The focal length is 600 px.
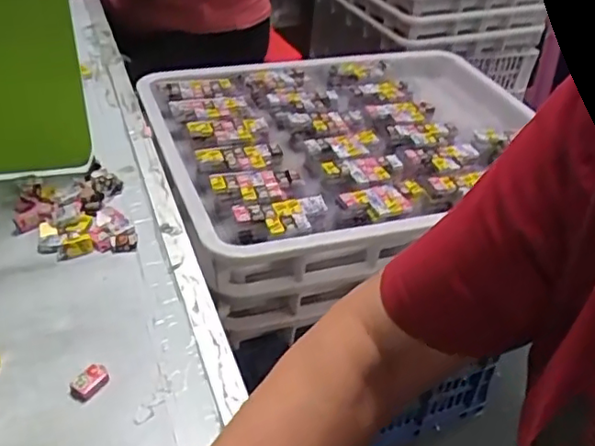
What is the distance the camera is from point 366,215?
2.576 ft

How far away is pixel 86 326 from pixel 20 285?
0.09 meters

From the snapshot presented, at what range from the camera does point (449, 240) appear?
323mm

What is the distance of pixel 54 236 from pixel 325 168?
0.39 metres

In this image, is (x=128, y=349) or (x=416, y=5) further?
(x=416, y=5)

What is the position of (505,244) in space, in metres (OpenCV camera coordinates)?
(0.102, 0.011, 0.295)

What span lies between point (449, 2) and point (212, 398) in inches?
58.75

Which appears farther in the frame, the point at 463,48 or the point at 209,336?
the point at 463,48

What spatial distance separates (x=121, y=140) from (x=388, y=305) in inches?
34.52

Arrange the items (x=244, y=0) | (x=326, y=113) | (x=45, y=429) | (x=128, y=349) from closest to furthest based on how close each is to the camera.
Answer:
(x=45, y=429)
(x=128, y=349)
(x=326, y=113)
(x=244, y=0)

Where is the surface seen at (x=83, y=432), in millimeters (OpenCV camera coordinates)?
(-153, 149, 427)

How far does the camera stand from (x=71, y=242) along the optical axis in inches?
22.98

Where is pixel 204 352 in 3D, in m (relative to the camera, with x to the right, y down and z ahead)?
(-0.077, 0.107, 0.495)

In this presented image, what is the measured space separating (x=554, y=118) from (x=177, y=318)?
355 mm

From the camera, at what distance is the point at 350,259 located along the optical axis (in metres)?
0.78

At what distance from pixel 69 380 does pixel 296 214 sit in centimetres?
36.5

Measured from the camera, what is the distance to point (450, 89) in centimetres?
111.2

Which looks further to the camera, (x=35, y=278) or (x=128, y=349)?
(x=35, y=278)

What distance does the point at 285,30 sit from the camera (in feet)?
7.81

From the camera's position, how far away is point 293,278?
75.5cm

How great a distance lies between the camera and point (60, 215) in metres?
0.62

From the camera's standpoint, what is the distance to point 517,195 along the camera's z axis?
0.945ft

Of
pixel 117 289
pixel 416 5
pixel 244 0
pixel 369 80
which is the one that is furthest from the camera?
pixel 416 5
